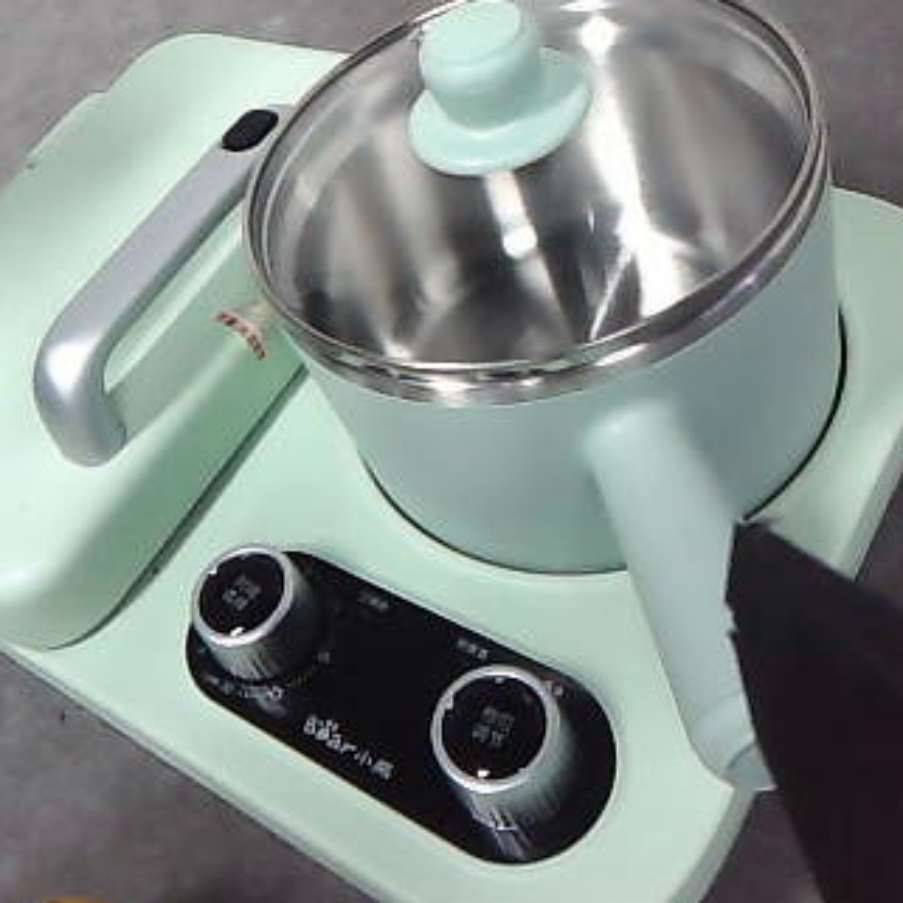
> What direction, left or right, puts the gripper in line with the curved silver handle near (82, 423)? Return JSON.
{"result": "left"}
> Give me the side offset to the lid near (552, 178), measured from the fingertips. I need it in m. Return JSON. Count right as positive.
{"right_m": 0.056}
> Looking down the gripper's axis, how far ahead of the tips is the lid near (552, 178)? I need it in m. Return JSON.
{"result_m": 0.210}
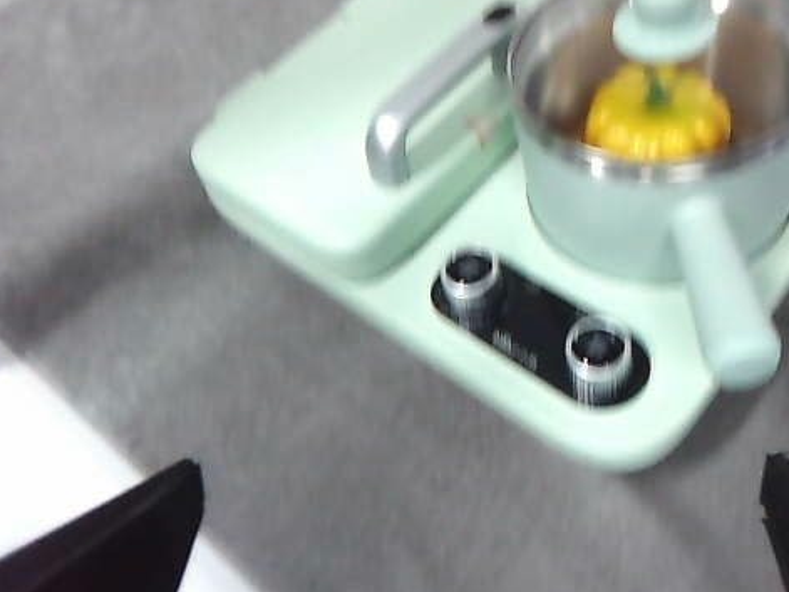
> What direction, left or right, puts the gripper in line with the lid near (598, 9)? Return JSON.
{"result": "right"}
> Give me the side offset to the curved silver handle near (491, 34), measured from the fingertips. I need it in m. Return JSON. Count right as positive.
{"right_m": 0.006}
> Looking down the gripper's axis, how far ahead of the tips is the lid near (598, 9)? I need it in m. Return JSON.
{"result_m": 0.343}
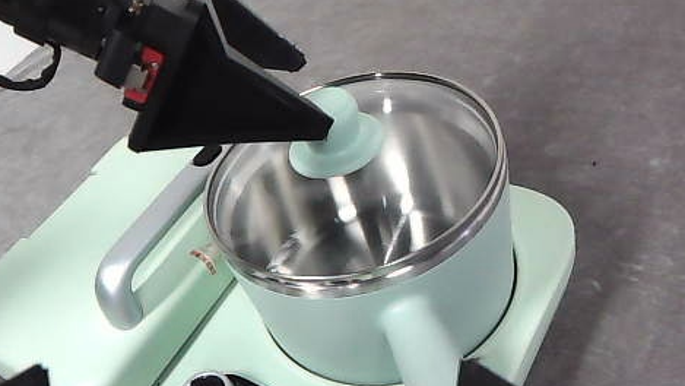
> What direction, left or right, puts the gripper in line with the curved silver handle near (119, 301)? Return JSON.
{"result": "left"}
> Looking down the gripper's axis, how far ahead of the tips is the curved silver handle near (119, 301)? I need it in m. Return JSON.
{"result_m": 0.241}
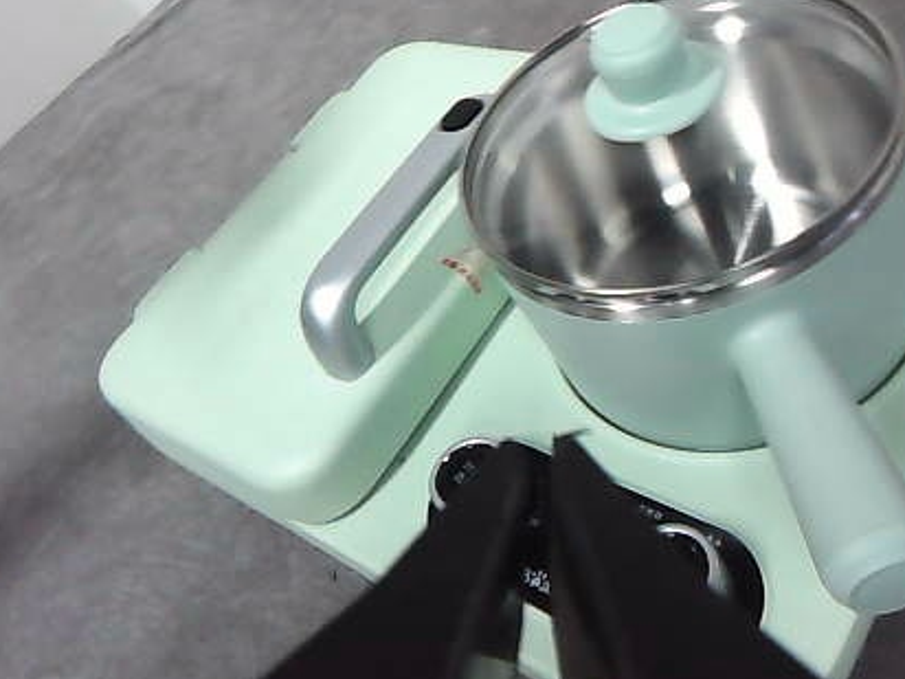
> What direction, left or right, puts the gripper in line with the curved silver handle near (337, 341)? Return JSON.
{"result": "left"}
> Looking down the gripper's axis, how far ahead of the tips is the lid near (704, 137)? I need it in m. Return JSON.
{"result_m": 0.209}
